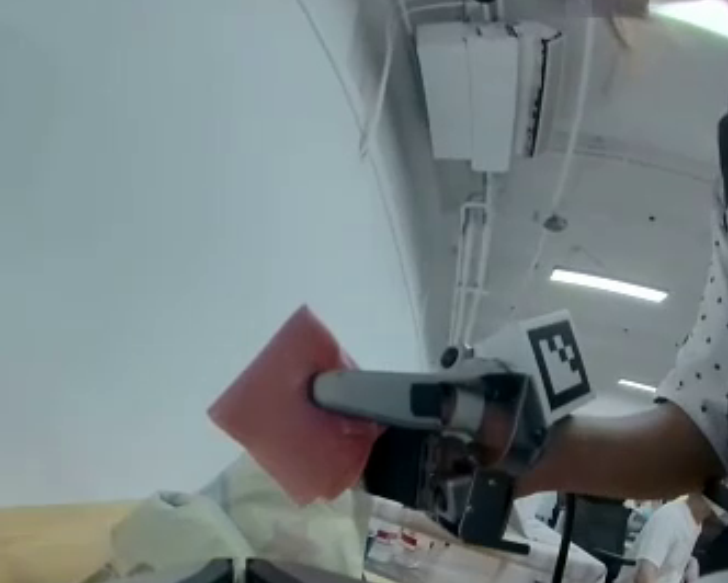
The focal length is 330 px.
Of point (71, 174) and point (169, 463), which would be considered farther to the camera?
point (169, 463)

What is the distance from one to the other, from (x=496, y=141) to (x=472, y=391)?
2.31 metres

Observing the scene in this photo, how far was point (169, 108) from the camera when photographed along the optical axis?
1.613 feet

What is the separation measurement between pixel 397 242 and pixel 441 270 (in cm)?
204.9

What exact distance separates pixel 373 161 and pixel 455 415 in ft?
5.11

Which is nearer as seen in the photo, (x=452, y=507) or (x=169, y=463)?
(x=452, y=507)

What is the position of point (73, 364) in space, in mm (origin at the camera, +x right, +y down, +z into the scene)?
(-374, 76, 316)

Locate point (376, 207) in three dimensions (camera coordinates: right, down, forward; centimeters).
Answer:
(6.4, -39.5, 166.1)

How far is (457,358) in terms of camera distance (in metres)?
0.26

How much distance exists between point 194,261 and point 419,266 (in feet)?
8.74

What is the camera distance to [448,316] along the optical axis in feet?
15.89

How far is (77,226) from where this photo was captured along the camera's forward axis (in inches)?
13.20

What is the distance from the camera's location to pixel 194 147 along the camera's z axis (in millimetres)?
550

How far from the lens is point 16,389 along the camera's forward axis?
23.4 centimetres

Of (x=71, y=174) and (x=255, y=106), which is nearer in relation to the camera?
(x=71, y=174)

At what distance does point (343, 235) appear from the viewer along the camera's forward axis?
1267 millimetres

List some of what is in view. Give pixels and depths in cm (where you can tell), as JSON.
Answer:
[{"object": "umbrella", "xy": [191, 527]}, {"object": "cloth", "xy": [290, 410], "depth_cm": 19.6}]

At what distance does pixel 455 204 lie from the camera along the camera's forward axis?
125.90 inches
